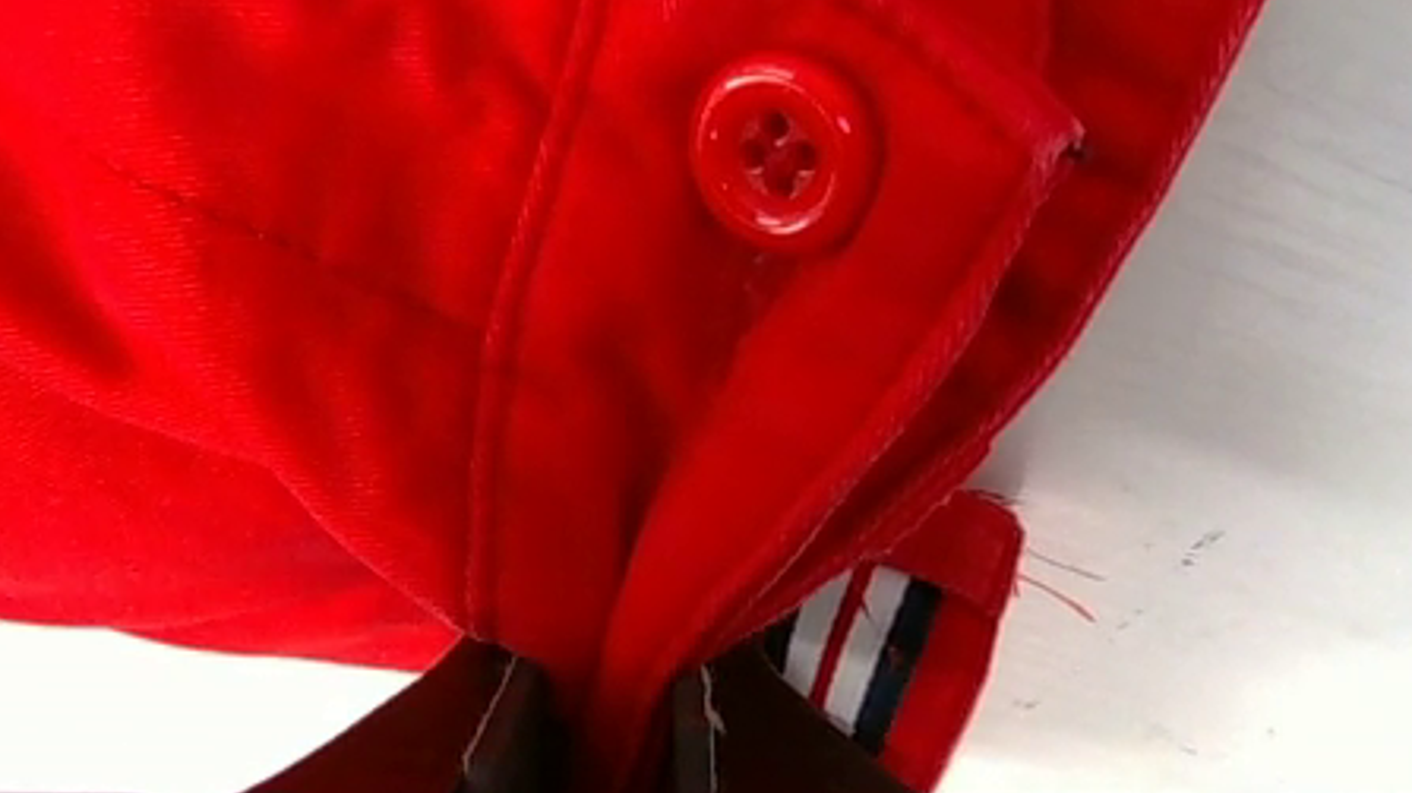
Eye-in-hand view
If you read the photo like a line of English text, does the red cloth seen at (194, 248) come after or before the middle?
before

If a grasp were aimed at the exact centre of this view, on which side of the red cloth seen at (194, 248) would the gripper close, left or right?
right

